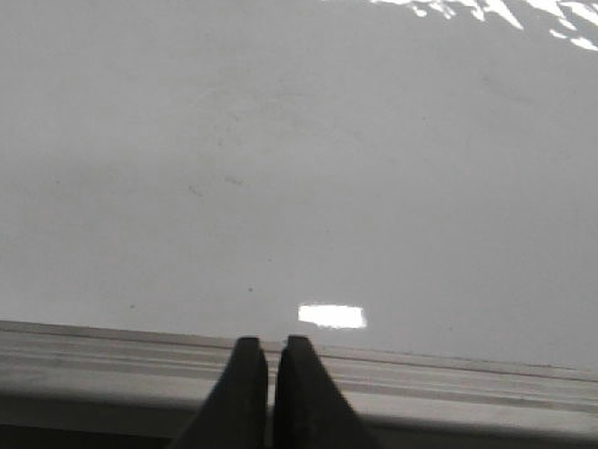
Operator: how about the point at (558, 179), is it farther than 9 cm from the camera
Robot: yep
Operator: How far is the point at (369, 374) away from the point at (82, 270) (cm)? Leave out the unit.
Robot: 9.0
Operator: Checking: how far is the point at (388, 105) from my camera right now (cm)? Leave out the unit.
Robot: 18.4
